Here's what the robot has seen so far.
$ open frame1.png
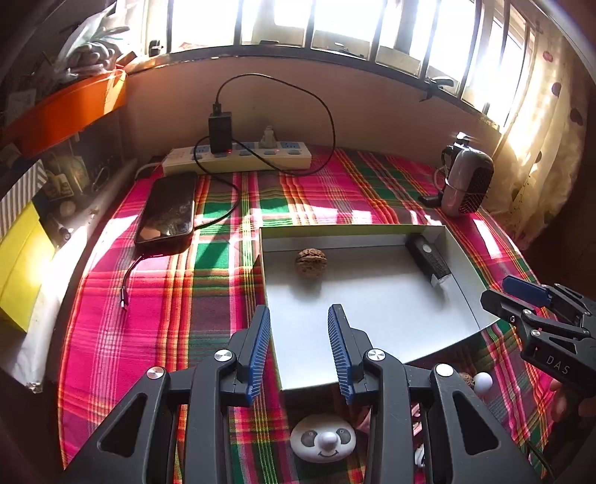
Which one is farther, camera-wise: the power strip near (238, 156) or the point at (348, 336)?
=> power strip near (238, 156)
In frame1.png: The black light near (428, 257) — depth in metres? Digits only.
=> 0.235
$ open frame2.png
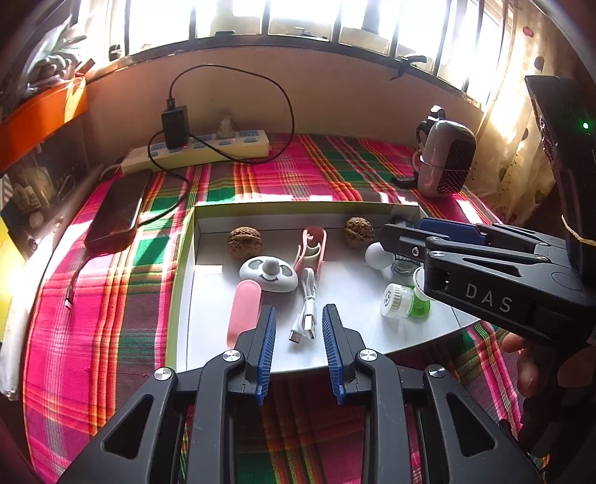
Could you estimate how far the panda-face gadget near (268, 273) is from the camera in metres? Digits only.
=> 0.167
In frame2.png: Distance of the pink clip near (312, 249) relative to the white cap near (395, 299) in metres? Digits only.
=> 0.083
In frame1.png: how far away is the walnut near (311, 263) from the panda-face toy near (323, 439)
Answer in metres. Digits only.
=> 0.150
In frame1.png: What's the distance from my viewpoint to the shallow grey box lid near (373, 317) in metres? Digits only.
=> 0.202
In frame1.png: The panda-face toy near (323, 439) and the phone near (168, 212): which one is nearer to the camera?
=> panda-face toy
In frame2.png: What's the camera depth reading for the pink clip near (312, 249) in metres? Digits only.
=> 0.201
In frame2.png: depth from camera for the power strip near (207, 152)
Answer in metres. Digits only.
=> 0.316
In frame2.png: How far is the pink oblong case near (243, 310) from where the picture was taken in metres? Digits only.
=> 0.143
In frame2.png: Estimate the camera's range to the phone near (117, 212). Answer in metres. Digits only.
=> 0.214
